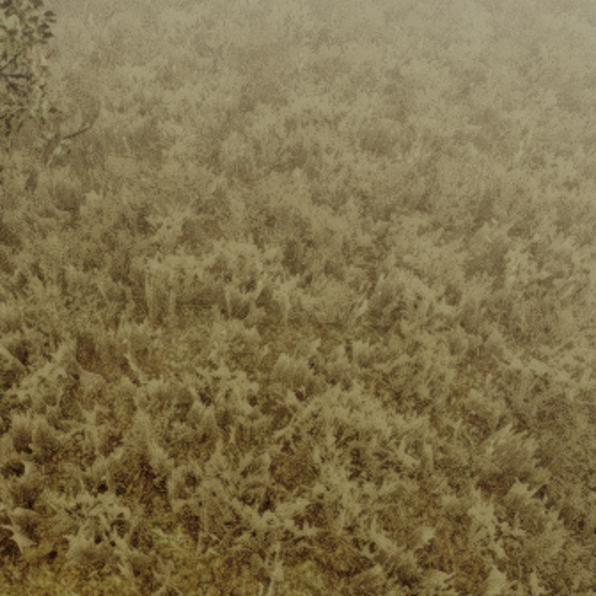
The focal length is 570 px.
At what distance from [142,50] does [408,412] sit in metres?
5.37

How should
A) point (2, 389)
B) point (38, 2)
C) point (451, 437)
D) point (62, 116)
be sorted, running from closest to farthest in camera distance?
1. point (2, 389)
2. point (451, 437)
3. point (38, 2)
4. point (62, 116)

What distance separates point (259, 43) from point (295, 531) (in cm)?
567

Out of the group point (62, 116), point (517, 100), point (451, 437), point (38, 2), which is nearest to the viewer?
point (451, 437)

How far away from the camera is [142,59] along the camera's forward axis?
20.4ft

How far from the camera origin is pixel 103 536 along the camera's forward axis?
3096 mm

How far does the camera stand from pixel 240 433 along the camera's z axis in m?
4.05

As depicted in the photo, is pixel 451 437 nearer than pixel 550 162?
Yes

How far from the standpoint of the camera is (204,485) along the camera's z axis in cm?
309

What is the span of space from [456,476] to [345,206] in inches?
100

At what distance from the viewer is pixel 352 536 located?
3432 millimetres

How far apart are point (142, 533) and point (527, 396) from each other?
2.89 meters

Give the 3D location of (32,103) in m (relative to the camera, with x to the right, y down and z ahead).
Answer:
(-2.27, -1.65, 4.59)

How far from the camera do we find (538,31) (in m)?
8.24

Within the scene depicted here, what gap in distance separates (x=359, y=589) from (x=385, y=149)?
15.5 feet

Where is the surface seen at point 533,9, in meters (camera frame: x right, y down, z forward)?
(3.36, -4.21, 8.88)

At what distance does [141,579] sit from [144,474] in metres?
0.66

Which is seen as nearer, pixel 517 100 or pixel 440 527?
pixel 440 527

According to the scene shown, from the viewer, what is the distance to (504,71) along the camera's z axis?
7.53 meters

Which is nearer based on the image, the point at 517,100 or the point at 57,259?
the point at 57,259

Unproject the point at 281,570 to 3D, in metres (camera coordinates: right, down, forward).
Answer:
(-0.11, 1.52, 3.16)

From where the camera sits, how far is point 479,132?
7.03 metres

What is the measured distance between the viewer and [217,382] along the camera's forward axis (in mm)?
3980
